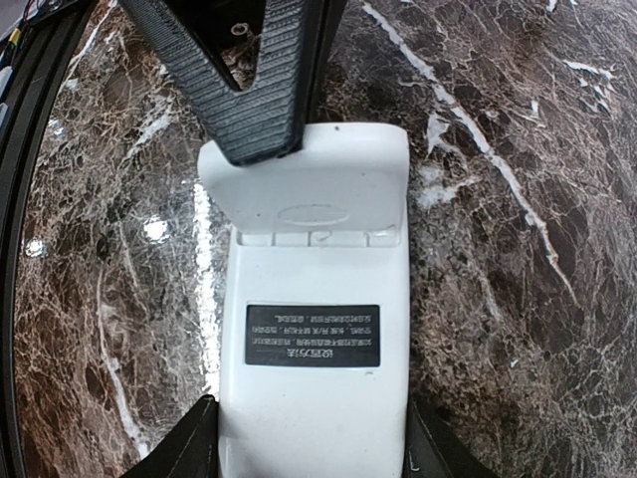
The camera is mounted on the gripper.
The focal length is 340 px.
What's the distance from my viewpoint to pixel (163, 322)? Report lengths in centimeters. approx. 11.2 cm
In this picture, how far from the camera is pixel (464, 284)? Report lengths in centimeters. approx. 10.6 cm
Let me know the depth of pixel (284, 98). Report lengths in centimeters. approx. 6.4 cm
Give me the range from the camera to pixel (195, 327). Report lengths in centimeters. approx. 11.1 cm
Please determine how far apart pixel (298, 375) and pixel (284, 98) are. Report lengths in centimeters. approx. 6.8 cm
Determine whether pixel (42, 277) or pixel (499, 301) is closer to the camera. pixel (499, 301)
